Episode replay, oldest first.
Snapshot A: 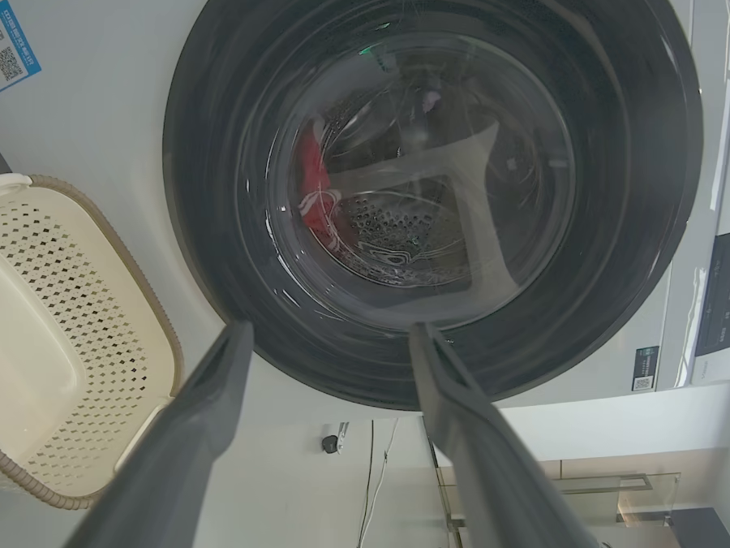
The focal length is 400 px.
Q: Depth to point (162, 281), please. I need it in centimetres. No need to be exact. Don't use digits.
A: Forty-two centimetres
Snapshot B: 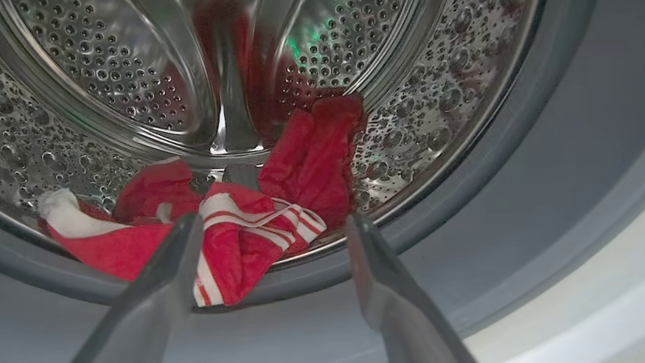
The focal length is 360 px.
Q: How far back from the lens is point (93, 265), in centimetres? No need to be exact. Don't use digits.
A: Nineteen centimetres
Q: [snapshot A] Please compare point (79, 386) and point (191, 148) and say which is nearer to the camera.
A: Point (191, 148)
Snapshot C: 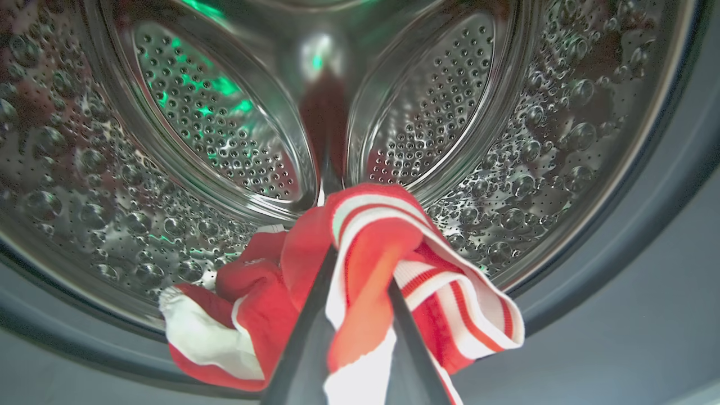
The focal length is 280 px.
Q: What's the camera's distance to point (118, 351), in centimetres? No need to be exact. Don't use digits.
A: Fourteen centimetres
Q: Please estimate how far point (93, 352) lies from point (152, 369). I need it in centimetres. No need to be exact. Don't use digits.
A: Three centimetres
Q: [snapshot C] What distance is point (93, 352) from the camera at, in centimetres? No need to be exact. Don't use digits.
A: Fourteen centimetres
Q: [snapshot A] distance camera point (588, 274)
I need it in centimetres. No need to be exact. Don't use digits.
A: Thirty-eight centimetres
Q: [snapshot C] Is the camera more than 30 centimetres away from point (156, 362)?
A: No
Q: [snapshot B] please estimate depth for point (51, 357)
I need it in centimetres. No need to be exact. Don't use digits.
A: Fifteen centimetres
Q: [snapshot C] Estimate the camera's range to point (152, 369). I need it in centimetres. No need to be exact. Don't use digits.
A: Fifteen centimetres
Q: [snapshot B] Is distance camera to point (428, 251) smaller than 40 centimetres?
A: Yes
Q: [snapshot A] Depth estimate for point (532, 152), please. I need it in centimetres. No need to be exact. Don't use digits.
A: Thirty-eight centimetres
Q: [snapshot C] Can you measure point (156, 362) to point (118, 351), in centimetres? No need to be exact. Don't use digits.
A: Two centimetres
